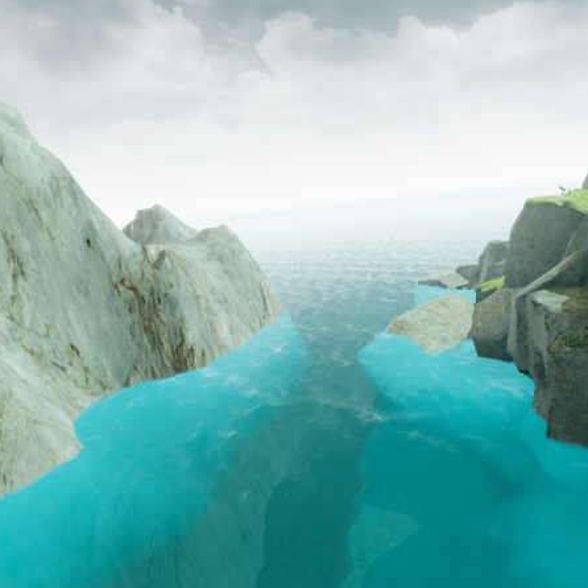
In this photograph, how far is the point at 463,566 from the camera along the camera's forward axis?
40.4ft

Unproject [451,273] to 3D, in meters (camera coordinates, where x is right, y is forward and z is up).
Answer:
(13.38, 34.75, 1.60)

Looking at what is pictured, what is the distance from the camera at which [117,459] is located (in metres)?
17.3

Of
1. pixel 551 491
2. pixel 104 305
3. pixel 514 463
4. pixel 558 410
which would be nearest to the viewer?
pixel 558 410

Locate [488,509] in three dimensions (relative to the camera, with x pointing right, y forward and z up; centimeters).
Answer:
(722, 1449, -804)

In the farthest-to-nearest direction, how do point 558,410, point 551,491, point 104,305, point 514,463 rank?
point 104,305
point 514,463
point 551,491
point 558,410

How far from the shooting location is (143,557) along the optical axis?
15.5 metres

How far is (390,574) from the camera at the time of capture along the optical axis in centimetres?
1249

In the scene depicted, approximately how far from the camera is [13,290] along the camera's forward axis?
1870cm

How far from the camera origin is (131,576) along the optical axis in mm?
15223

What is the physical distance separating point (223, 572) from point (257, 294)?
53.6 feet

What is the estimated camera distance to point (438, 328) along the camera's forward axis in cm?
2274

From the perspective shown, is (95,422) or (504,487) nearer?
(504,487)

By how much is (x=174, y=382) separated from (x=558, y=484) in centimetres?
1715

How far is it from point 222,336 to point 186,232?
19417mm

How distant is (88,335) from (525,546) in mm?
19364

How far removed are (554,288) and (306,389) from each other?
1814 centimetres

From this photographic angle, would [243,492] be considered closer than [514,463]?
No

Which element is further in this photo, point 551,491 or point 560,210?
point 560,210

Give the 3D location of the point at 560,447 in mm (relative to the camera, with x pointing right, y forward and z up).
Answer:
(8137, 11821, -4706)

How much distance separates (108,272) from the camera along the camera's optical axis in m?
21.3

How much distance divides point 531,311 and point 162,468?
15.9 metres

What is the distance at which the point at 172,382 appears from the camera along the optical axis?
21.4 metres
